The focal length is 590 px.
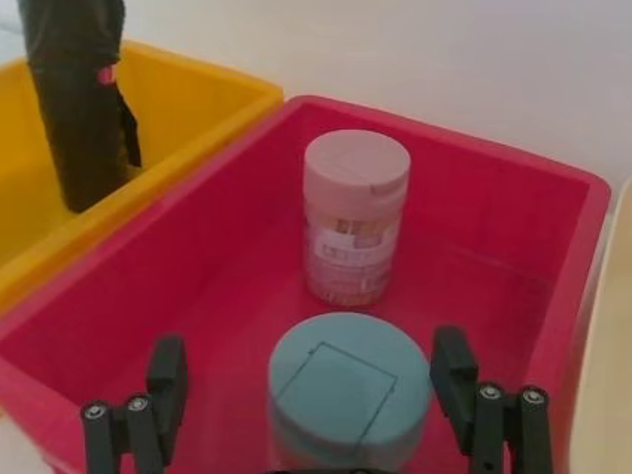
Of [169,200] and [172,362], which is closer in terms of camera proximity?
[172,362]

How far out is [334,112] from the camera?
1.129ft

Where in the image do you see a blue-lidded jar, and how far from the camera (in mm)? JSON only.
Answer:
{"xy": [345, 377], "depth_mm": 177}

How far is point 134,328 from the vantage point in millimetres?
265

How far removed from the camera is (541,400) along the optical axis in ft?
0.490

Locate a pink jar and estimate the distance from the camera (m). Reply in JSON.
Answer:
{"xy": [354, 221], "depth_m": 0.273}

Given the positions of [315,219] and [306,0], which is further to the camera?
[306,0]

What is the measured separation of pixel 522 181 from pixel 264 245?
145 millimetres

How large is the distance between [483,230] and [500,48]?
0.120 m

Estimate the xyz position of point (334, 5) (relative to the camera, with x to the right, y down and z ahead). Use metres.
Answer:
(0.013, -0.160, 0.401)

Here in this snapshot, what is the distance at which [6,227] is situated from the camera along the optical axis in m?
0.350

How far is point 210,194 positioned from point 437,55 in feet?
0.640

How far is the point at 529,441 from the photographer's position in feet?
0.456

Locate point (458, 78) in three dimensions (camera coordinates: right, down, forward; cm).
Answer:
(9.4, -10.6, 39.4)

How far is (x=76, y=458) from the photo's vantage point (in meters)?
0.169

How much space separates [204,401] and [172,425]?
0.119m

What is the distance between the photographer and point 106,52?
303 mm

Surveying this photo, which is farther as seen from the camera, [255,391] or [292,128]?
[292,128]

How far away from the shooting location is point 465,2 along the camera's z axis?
36.2 centimetres
